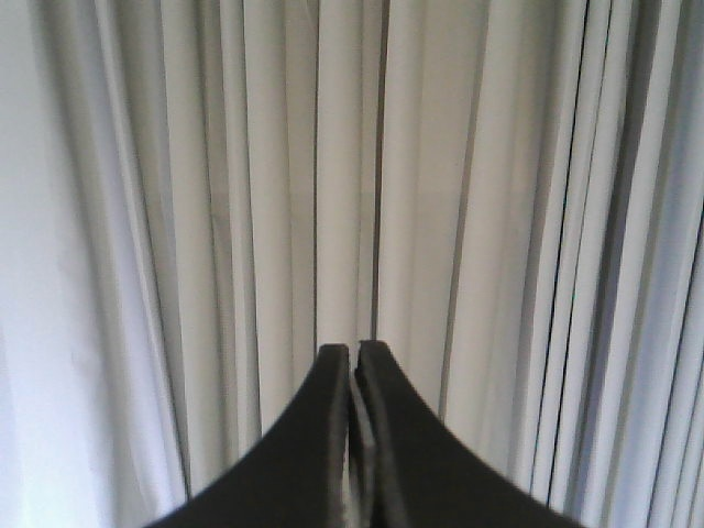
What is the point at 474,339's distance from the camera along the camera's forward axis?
968 millimetres

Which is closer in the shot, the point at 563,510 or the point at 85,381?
the point at 85,381

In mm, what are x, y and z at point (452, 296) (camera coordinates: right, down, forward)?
(178, 92, 979)

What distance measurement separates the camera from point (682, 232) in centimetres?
90.9

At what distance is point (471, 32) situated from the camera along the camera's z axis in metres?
0.91

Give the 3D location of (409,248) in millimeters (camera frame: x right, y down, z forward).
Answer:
(98, 5, 942)

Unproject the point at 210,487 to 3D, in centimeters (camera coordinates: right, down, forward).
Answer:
(-1.7, 2.9, 6.5)

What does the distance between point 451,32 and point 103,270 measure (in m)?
0.70

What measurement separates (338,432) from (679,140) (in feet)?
3.22

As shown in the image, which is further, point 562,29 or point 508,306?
point 508,306

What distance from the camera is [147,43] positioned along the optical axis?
871 millimetres

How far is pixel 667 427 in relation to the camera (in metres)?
1.05

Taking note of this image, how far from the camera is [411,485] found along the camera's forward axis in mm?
65

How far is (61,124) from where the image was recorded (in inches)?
32.53

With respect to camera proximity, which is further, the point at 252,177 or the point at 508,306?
the point at 508,306

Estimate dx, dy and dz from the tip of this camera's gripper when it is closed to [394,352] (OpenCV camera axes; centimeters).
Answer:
(7.4, 16.5, 87.1)

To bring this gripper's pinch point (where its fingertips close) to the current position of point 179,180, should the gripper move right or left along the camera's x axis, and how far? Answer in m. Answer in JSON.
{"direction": "left", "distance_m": 0.286}

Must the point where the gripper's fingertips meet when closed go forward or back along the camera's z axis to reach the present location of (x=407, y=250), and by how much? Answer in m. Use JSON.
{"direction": "forward", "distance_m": 0.816}

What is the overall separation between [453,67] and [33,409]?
2.943 ft

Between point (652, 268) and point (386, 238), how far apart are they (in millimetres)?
488

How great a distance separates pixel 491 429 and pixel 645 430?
28.3 centimetres

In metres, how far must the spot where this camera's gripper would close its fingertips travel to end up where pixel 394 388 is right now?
0.03

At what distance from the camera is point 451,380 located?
1.01m

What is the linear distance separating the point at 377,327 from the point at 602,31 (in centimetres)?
60.8

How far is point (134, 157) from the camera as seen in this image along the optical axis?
2.924 ft
